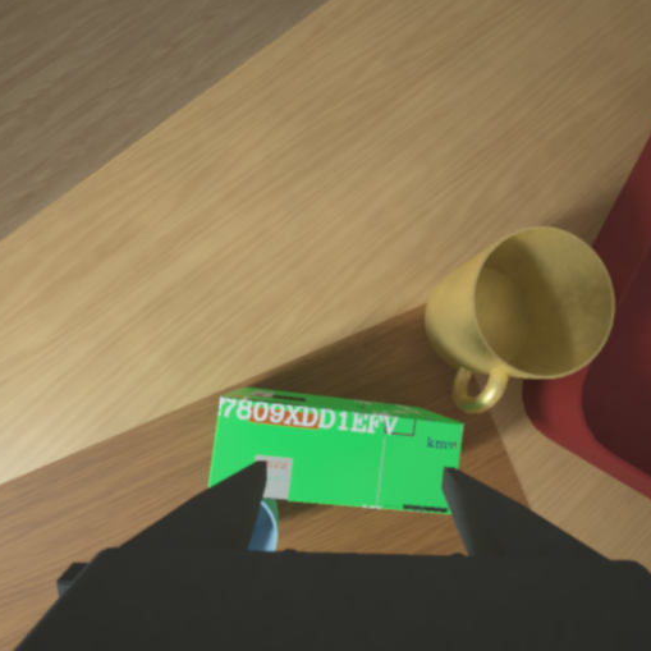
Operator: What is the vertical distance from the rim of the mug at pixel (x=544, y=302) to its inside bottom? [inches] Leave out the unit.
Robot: 2.9
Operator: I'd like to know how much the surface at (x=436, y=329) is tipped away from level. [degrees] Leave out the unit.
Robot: 88
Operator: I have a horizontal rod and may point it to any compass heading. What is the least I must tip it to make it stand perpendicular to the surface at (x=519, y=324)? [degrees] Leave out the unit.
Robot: 90
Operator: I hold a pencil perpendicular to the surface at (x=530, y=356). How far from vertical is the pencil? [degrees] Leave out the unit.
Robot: 88
